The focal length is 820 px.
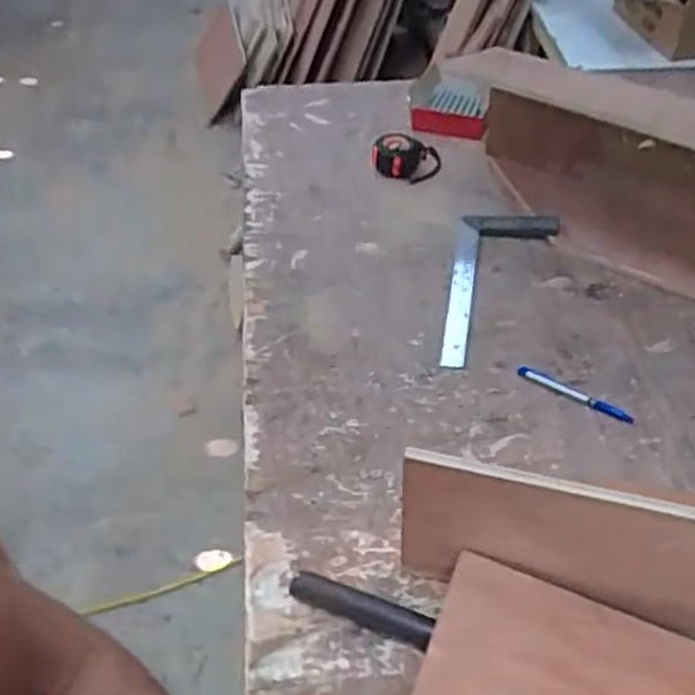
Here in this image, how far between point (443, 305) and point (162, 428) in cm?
95.8

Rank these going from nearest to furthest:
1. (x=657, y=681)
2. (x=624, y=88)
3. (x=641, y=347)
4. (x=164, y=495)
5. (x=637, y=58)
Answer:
(x=657, y=681)
(x=641, y=347)
(x=624, y=88)
(x=637, y=58)
(x=164, y=495)

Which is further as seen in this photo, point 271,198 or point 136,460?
point 136,460

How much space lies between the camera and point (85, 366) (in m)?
1.930

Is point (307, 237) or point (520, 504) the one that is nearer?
point (520, 504)

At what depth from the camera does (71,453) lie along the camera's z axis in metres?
1.788

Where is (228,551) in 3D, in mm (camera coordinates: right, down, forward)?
(-227, 392, 1566)

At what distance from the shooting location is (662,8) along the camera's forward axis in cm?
151.7

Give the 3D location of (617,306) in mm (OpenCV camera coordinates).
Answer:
(342, -52, 1015)

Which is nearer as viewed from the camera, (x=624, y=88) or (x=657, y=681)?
(x=657, y=681)

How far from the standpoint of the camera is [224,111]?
2405 mm

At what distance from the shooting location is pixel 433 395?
0.912 metres

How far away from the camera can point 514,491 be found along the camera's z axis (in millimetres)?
626

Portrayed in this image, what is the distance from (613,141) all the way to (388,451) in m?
0.498

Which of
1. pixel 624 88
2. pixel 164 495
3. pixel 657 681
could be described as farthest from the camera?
pixel 164 495

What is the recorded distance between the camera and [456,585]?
669 millimetres

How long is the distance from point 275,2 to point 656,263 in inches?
62.64

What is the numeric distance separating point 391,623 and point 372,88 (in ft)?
3.144

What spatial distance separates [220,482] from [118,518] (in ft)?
0.701

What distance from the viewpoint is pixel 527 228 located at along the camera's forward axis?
112.7cm

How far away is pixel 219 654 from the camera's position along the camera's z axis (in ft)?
4.848

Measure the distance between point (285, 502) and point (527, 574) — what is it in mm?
258

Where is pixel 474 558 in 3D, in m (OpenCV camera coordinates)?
(0.108, 0.180, 0.680)
